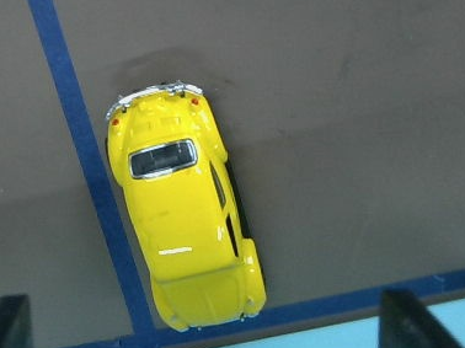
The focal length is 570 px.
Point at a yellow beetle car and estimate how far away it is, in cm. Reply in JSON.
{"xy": [165, 148], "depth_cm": 21.1}
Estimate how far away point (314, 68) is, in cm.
22.3
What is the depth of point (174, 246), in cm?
21.0
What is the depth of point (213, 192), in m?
0.208
